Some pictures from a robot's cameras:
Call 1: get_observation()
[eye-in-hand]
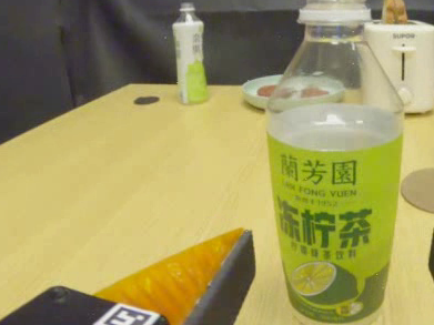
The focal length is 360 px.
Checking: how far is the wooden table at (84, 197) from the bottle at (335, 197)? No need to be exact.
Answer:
0.32 metres
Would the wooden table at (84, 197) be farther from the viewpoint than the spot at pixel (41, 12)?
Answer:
no
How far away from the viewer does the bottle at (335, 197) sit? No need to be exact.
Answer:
0.13 metres
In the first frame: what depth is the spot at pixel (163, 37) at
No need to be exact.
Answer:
0.87 metres
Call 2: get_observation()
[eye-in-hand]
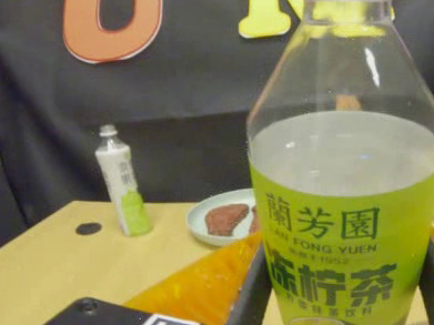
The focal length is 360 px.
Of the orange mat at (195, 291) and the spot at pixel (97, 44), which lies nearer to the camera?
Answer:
the orange mat at (195, 291)
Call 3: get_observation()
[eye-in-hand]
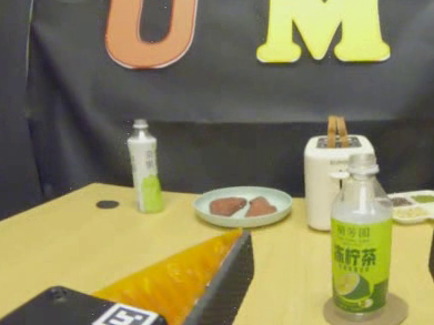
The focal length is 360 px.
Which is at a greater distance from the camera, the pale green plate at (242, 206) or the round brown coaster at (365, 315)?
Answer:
the pale green plate
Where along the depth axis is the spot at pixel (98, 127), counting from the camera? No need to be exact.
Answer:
0.95 metres
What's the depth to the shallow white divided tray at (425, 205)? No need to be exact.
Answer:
0.61 metres
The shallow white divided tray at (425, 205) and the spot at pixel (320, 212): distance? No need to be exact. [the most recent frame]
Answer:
0.23 metres
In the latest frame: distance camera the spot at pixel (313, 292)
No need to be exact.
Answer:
0.40 metres
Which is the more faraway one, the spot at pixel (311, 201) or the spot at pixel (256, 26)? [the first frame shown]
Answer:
the spot at pixel (256, 26)
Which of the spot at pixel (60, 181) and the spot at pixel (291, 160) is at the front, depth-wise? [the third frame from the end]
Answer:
the spot at pixel (291, 160)
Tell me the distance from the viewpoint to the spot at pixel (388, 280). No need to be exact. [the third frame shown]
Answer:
0.32 metres
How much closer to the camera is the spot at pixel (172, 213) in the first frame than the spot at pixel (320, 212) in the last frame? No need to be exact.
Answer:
0.24 metres
